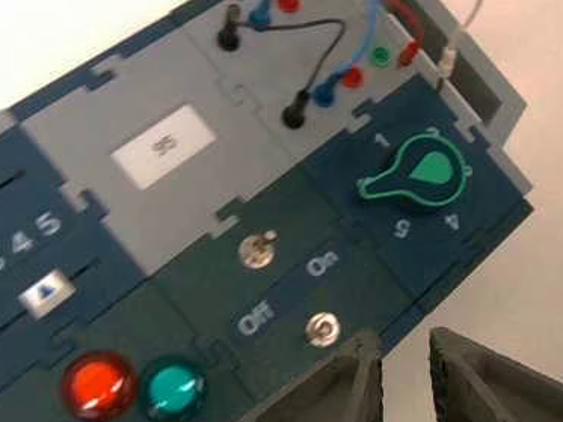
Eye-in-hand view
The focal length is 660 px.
Prompt: How far into the scene is the spot at column 507, row 335, counting from the camera? Roughly is fine. Tell me briefly.
Response: About 45 centimeters from the camera.

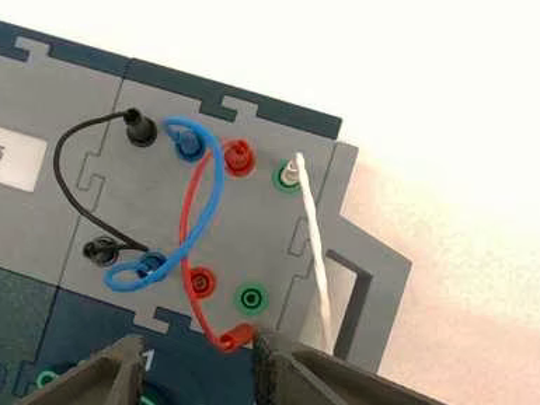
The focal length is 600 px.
Prompt: How far into the scene is the spot at column 233, row 112, counting from the camera? Roughly is fine. Tell me briefly.
Response: About 27 centimeters from the camera.

